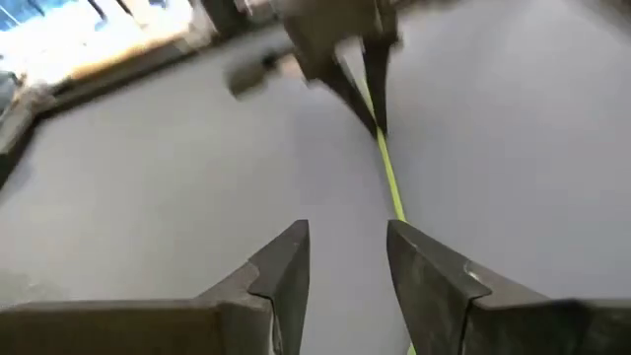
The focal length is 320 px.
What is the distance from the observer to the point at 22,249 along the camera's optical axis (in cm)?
34.0

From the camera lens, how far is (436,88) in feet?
0.858

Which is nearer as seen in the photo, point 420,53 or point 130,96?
point 420,53

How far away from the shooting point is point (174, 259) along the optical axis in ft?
0.852

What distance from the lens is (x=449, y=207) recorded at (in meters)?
0.204

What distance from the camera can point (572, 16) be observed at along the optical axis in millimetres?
253

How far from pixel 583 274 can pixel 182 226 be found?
27.8 centimetres

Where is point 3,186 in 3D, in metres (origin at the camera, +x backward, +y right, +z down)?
(-0.432, -0.430, 0.009)

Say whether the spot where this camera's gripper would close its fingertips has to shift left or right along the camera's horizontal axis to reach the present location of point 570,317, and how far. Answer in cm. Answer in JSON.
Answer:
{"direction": "right", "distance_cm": 1.9}

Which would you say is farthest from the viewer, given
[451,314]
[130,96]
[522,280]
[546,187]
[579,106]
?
[130,96]

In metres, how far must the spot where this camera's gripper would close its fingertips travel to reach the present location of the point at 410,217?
0.112

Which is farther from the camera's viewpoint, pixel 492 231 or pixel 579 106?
pixel 579 106

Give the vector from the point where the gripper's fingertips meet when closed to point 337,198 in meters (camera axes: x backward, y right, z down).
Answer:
(-0.128, 0.004, -0.005)

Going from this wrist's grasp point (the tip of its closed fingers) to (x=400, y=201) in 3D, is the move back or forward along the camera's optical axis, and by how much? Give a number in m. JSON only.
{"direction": "forward", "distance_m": 0.108}

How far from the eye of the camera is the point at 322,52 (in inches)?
8.32

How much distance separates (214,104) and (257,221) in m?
0.177

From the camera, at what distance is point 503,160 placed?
8.20 inches

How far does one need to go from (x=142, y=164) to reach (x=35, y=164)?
0.216 metres

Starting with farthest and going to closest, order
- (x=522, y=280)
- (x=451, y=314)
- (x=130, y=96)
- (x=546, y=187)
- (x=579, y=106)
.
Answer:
1. (x=130, y=96)
2. (x=579, y=106)
3. (x=546, y=187)
4. (x=522, y=280)
5. (x=451, y=314)

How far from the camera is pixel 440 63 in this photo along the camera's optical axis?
275 millimetres

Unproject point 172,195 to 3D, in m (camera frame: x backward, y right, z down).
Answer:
(-0.303, -0.140, 0.015)

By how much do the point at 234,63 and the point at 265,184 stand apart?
20.5 cm

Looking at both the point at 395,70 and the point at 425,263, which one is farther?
the point at 395,70

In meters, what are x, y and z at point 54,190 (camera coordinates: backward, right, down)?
(-0.382, -0.320, 0.013)

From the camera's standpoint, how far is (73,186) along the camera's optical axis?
14.68 inches

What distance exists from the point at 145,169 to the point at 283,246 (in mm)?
314

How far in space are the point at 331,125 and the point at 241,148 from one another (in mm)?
91
